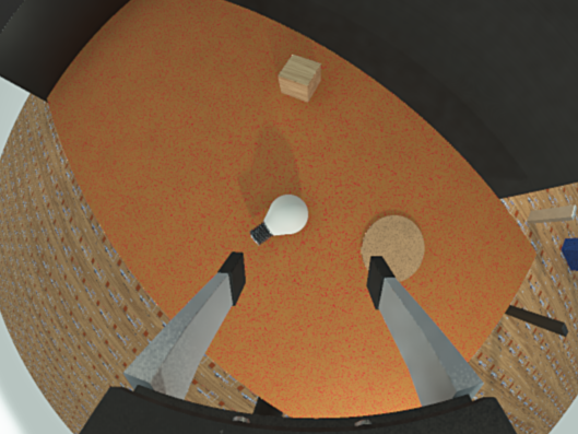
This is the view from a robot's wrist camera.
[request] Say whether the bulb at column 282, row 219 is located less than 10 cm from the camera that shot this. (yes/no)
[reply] no
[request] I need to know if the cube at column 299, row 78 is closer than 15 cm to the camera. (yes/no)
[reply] no
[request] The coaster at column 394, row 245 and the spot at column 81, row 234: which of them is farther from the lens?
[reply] the spot at column 81, row 234
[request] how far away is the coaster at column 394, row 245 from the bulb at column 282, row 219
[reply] 17.4 cm
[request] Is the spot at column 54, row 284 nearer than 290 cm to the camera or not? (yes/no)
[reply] yes
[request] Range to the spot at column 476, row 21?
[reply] 23.7 cm
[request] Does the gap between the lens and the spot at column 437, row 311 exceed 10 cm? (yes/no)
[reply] yes
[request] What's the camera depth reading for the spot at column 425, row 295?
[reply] 32.8 cm
